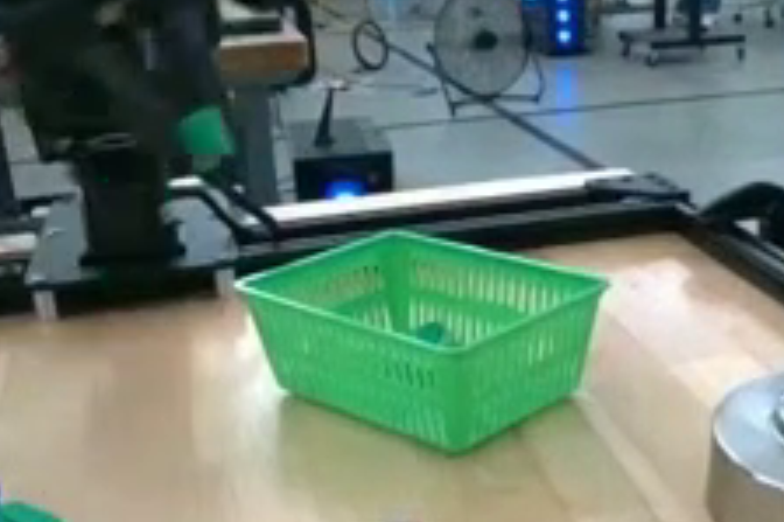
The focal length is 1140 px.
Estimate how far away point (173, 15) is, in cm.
44.9
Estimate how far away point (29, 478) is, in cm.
49.4
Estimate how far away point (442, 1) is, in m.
4.628
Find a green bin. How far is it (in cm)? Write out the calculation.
Location: (460, 303)
Opposite edges: (248, 295), (580, 378)
Apparent span = √((580 - 248)² + (378 - 295)²) = 342 px
Physical span ≈ 16.2 cm
Distance = focal length · physical span / apparent span = 1140 · 16.2 / 342 = 54.0 cm
